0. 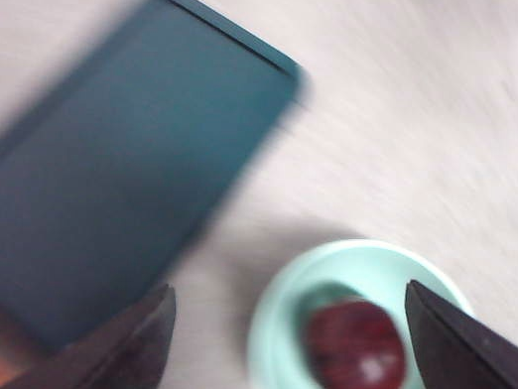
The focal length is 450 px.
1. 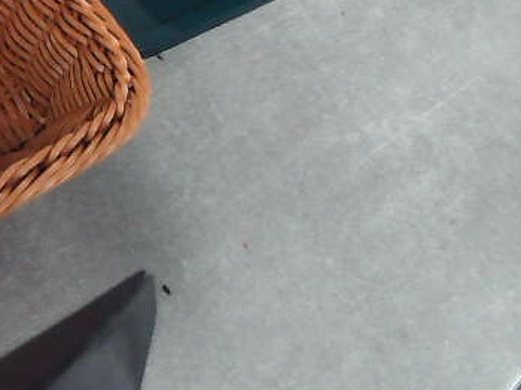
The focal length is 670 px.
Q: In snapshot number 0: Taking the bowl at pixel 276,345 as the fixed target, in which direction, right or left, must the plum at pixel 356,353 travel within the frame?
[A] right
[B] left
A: [B]
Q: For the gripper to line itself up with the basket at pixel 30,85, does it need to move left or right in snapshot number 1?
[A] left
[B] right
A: [A]
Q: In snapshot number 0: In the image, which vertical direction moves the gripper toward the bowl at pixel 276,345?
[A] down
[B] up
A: [A]
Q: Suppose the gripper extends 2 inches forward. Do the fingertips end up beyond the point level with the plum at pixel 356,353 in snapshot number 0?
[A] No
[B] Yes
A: [A]
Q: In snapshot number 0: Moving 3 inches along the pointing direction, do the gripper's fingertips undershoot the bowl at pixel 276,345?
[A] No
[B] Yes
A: [B]
